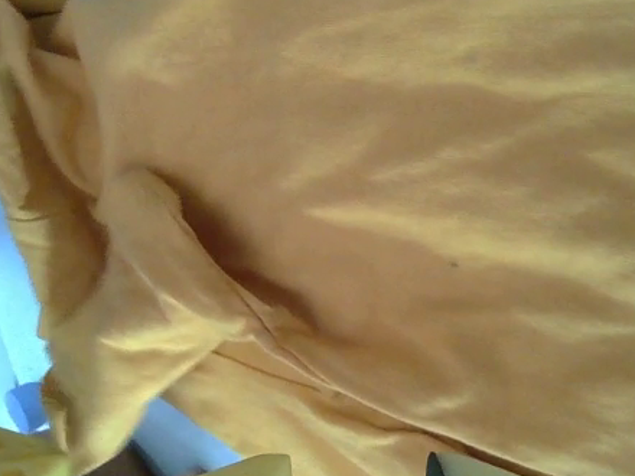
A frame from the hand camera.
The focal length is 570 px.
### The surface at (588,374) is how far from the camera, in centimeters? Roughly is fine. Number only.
13

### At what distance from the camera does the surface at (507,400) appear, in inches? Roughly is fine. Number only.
6

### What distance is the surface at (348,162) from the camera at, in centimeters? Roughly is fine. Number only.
17

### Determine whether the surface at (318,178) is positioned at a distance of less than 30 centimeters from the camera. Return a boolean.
True

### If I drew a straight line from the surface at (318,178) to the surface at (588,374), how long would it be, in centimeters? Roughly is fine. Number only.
10

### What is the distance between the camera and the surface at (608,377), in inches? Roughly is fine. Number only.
5

